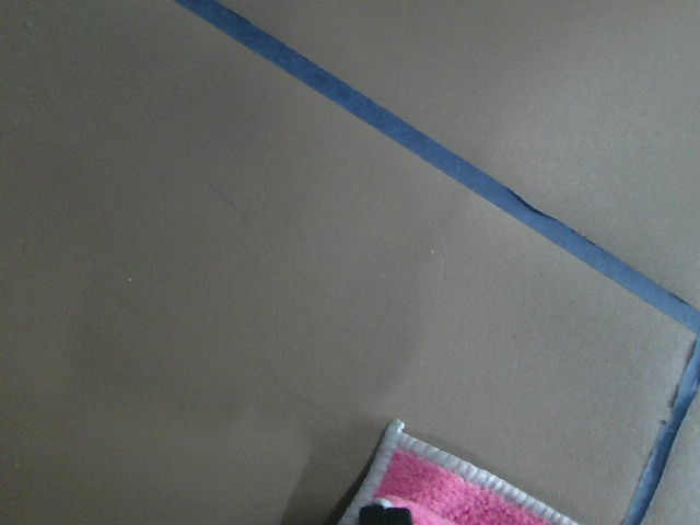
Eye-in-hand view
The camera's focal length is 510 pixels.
Estimate the distance between the camera and the spot at (591, 453). Tell me briefly.
Answer:
0.212 m or so.
What's the depth to the spot at (242, 427)? Tell me briefly.
Answer:
Depth: 0.190 m.
Estimate how far the spot at (242, 427) lies from the spot at (16, 461) in the physical scene. Tell me briefly.
Answer:
~0.077 m
Estimate the distance between the camera and the spot at (400, 352). Tell me briefly.
Answer:
Maybe 0.204 m.
What's the distance from my viewpoint to the spot at (584, 323)? Answer in a sentence.
Answer:
I'd estimate 0.220 m.
Which is the more faraway one, the spot at (514, 74) or the spot at (16, 461)? Answer in a sentence.
Answer:
I think the spot at (514, 74).
